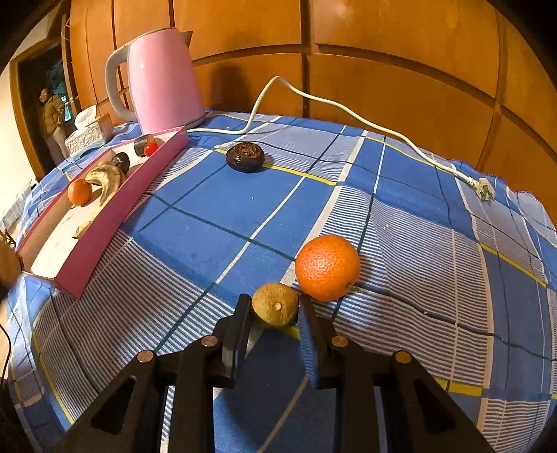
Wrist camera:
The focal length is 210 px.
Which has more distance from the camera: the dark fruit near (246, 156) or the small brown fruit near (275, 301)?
the dark fruit
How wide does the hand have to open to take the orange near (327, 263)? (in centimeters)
3.7 cm
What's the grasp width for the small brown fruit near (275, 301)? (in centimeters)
2.4 cm
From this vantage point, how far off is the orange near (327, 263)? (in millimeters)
106 mm
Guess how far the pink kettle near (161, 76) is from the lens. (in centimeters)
25.5 cm
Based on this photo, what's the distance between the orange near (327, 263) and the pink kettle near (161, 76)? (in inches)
16.3 in
